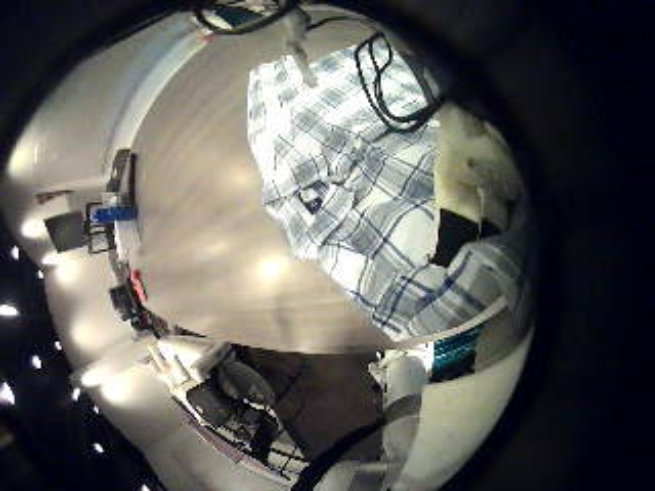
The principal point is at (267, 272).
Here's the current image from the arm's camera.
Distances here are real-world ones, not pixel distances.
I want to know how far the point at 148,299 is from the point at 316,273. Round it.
That's roughly 0.96 m.
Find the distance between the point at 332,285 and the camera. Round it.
Roughly 0.21 m.
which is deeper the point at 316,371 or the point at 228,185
The point at 316,371, by depth.
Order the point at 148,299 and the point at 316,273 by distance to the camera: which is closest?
The point at 316,273 is nearer.
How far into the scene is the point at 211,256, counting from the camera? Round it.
Looks like 0.34 m.
